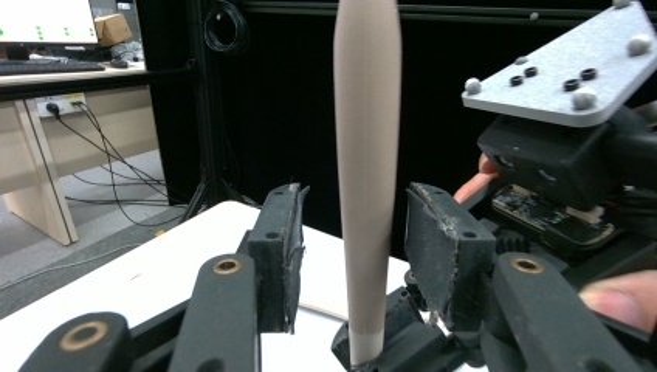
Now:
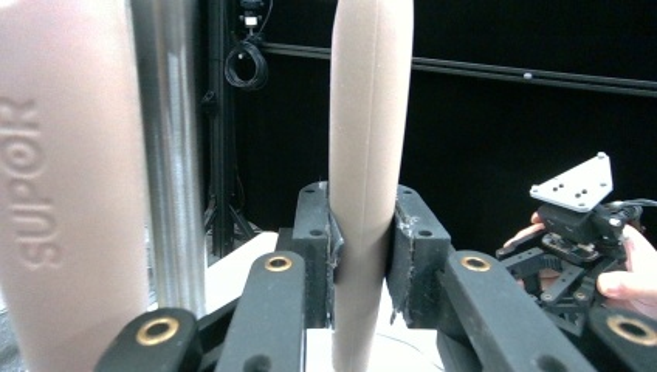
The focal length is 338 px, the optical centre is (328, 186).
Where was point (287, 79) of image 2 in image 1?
[271, 41]
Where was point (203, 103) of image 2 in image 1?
[185, 71]
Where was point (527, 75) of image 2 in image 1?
[534, 15]
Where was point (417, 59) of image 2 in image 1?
[409, 7]
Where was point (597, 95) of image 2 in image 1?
hidden
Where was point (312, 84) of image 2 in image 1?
[297, 44]
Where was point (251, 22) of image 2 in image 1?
out of view
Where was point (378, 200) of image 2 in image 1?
moved
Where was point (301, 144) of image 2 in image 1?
[290, 112]
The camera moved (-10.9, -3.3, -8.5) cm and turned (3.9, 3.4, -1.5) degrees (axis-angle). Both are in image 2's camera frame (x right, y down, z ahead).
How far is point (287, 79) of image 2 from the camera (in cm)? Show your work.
Match in image 1: (271, 41)
Lens distortion: small
With the camera's turn undone = (271, 41) rotated by (-3.9, -3.4, 1.5) degrees = (255, 64)
Shift in x = 255 - 287 = -32 px
Pixels from centre = 255 - 328 = -73 px
Depth = (focal length * move right - pixels from centre * move ahead) / shift = (338 * (-10.9) - (-73) * (-8.5)) / (-32) = (-3684.2 - 620.5) / (-32) = -4304.7 / (-32) = 134.5 cm
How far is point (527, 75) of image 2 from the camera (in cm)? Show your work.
Match in image 1: (534, 15)
Lens distortion: small
With the camera's turn undone = (534, 15) rotated by (-3.9, -3.4, 1.5) degrees = (506, 53)
Shift in y = 53 - 75 = -22 px
Pixels from centre = 53 - 186 = -133 px
Depth = (focal length * move down - pixels from centre * move ahead) / shift = (338 * (-3.3) - (-133) * (-8.5)) / (-22) = (-1115.4 - 1130.5) / (-22) = -2245.9 / (-22) = 102.1 cm
